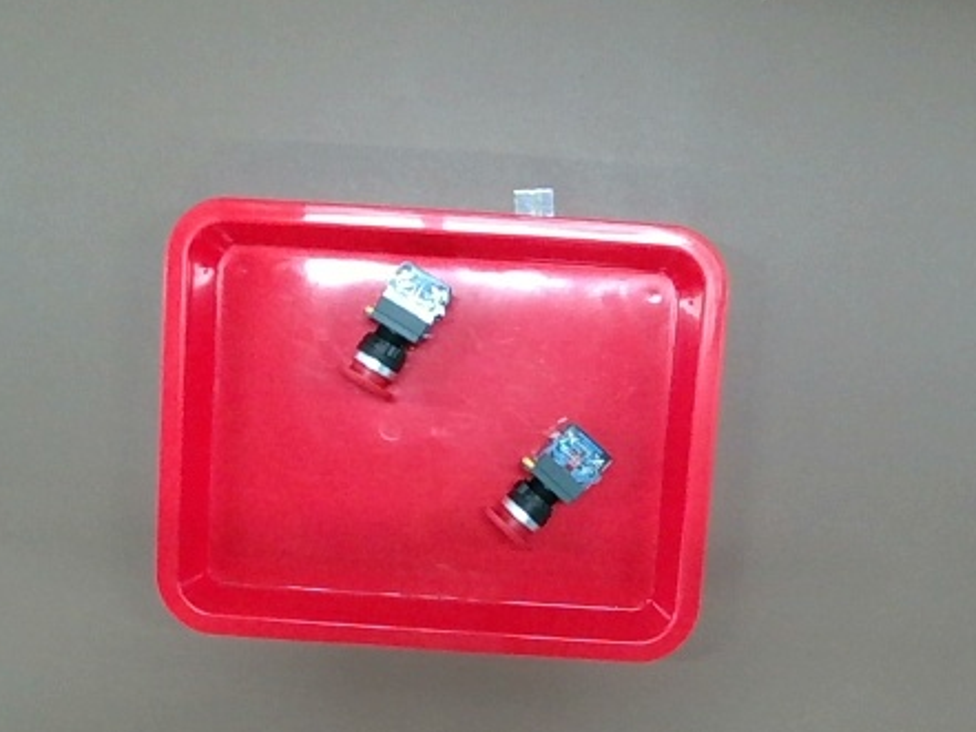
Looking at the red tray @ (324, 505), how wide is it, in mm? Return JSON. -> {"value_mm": 331}
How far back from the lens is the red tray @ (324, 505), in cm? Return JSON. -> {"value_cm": 54.7}
